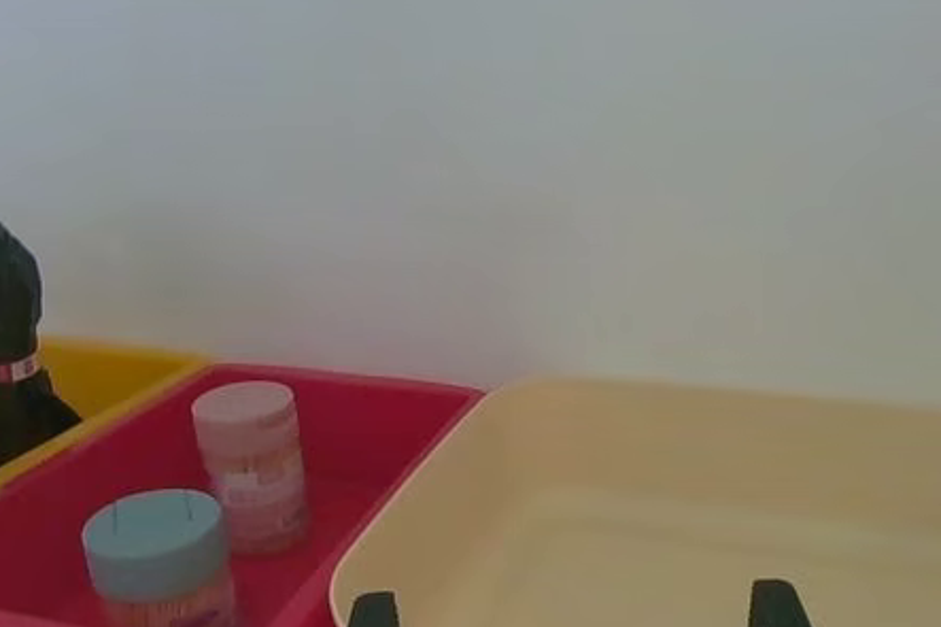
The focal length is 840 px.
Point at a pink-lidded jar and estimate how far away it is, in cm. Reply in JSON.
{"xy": [247, 428], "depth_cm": 40.2}
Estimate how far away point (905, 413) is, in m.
0.420
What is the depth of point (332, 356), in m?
0.507
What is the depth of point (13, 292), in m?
0.421
